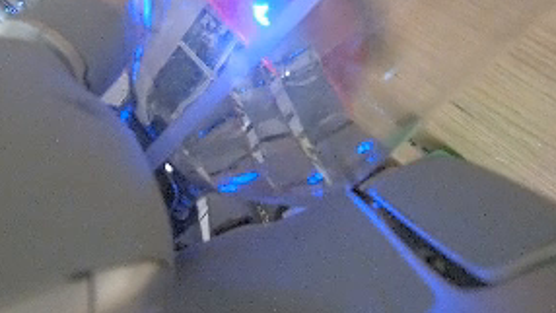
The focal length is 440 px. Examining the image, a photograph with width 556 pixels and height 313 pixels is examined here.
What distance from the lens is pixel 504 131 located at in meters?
0.27

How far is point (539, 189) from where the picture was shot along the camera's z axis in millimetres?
297

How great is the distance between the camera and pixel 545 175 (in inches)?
10.95

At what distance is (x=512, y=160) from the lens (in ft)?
0.96

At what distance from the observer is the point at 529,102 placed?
225 millimetres

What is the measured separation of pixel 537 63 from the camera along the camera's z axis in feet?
0.65
